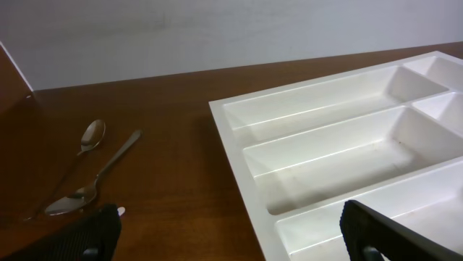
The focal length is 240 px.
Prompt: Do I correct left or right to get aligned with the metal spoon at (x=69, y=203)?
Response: left

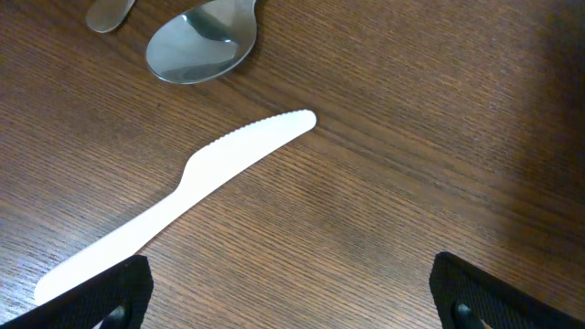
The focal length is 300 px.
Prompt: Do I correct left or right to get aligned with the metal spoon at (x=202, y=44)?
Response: left

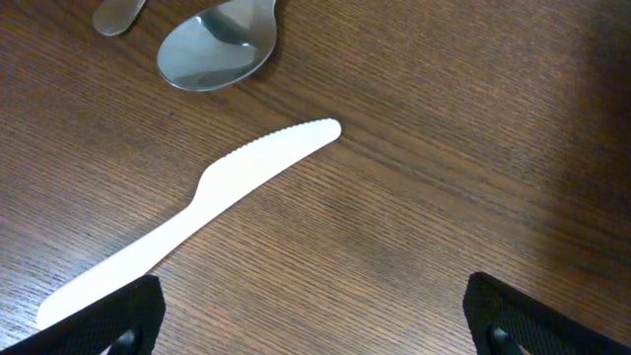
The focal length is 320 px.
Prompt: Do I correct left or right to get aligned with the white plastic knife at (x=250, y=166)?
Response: left

